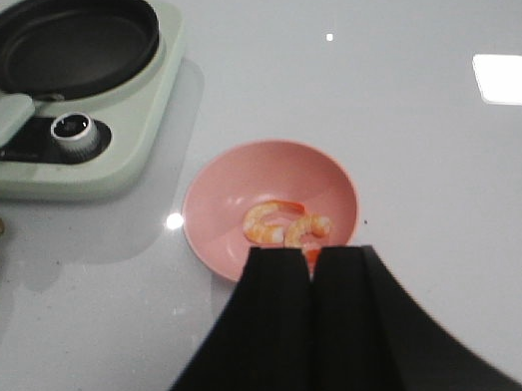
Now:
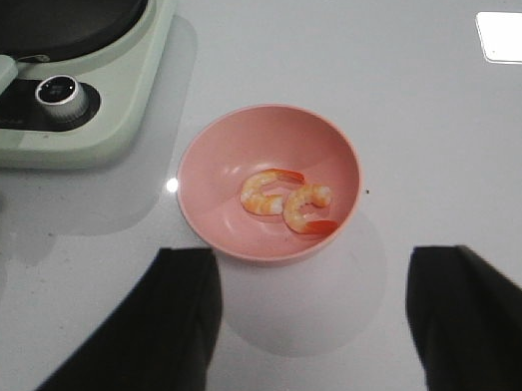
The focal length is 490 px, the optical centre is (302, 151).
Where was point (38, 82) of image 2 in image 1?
[53, 118]
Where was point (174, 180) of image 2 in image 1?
[179, 211]
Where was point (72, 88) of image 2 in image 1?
[85, 124]
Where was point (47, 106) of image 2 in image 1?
[61, 141]
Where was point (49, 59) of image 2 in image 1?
[64, 98]
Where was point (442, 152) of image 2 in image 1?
[438, 185]
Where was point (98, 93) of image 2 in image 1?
[109, 129]
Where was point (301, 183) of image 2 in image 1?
[302, 213]
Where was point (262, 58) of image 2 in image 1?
[265, 97]
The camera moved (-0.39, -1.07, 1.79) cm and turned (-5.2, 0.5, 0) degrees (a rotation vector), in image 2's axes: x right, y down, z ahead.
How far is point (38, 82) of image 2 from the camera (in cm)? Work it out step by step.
Same point in image 1: (53, 118)
Lens distortion: small
Without the rotation = (53, 118) rotated by (5.2, -0.5, 0) degrees = (45, 73)
Disparity in y = 73 - 82 = -9 px, too small to triangulate
Estimated depth ~ 40.1 cm
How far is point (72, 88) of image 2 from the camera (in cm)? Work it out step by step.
Same point in image 1: (85, 124)
Lens distortion: small
Without the rotation = (85, 124) rotated by (5.2, -0.5, 0) degrees = (78, 79)
Disparity in y = 79 - 88 = -9 px, too small to triangulate
Estimated depth ~ 37.5 cm
